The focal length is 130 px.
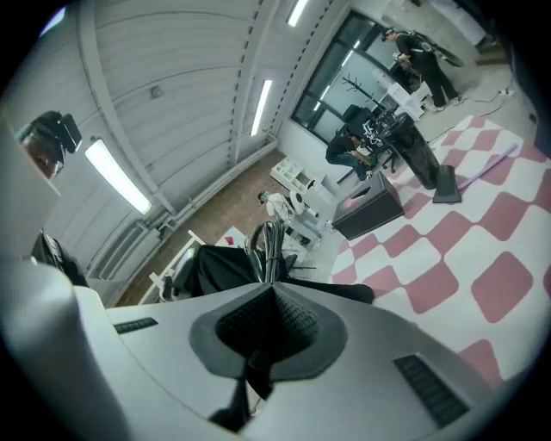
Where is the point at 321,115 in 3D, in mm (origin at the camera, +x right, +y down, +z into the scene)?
(1392, -3000, 3072)

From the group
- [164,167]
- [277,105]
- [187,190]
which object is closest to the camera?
[164,167]

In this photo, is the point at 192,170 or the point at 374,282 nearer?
the point at 374,282

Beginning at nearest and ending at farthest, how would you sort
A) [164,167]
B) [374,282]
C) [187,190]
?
[374,282] → [164,167] → [187,190]

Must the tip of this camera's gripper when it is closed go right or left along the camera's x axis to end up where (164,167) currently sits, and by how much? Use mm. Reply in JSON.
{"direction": "left", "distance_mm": 1821}

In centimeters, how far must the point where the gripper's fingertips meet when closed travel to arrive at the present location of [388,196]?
35.0

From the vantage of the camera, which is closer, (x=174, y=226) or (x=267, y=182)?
(x=174, y=226)

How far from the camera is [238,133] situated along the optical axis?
2.504 metres

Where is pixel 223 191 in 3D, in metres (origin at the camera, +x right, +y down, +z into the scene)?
(-1.331, -0.729, 3.290)

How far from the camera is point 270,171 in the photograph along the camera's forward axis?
3.951 m

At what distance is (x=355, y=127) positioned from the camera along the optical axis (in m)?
1.777

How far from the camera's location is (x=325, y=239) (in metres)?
2.433

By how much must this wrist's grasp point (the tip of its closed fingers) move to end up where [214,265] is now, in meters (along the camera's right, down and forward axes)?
(-0.083, 0.019, 0.078)

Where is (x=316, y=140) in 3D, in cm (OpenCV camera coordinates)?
(128.5, -235.5, 346.8)

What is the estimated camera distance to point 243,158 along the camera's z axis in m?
3.651

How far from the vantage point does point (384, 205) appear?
280 millimetres

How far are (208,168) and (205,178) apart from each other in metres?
0.288

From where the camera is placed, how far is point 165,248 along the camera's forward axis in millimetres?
2397

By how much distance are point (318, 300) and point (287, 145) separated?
15.592 ft

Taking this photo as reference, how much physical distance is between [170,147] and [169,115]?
524mm

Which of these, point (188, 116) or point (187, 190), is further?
point (187, 190)

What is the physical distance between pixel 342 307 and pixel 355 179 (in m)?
3.742

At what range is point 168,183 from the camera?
2002 mm

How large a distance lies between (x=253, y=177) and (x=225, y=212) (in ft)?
4.512

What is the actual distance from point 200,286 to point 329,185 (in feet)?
13.750

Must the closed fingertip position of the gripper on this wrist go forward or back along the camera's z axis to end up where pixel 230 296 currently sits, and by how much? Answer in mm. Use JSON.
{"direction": "back", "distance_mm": 27}

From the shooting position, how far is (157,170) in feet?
5.354
